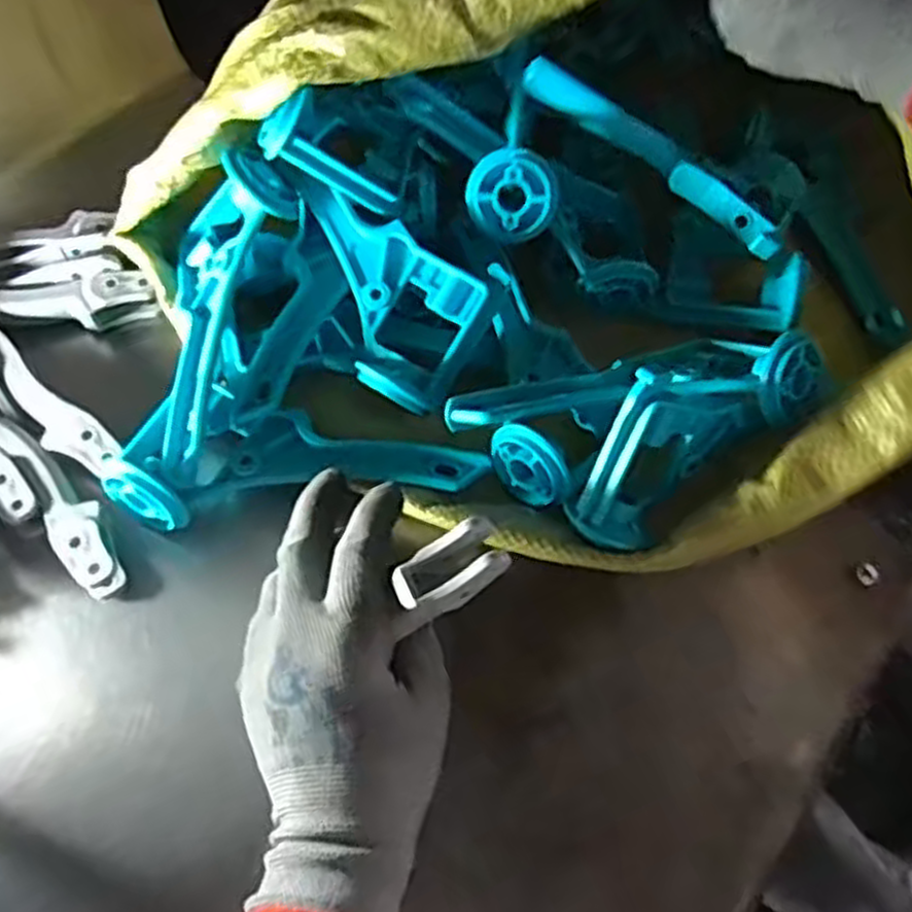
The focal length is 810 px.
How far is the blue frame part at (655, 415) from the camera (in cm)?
38.1
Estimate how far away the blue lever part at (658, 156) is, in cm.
43.1
